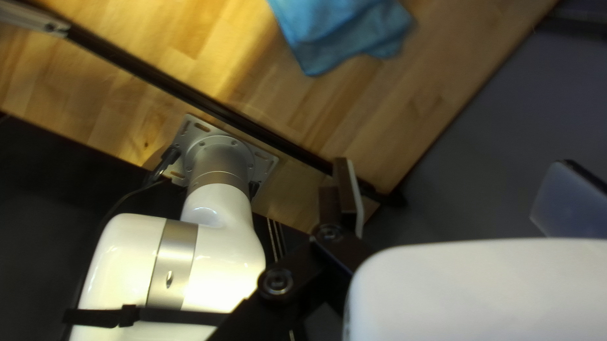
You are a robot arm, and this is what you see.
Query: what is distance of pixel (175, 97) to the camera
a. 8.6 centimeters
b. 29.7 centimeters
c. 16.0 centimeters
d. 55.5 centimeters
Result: d. 55.5 centimeters
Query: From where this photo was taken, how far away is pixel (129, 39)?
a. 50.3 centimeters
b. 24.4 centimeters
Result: a. 50.3 centimeters
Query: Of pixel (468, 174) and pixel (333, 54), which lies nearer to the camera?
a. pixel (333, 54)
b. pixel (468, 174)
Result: a. pixel (333, 54)
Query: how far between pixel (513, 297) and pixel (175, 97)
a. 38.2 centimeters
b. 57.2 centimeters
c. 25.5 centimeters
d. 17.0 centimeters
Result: b. 57.2 centimeters
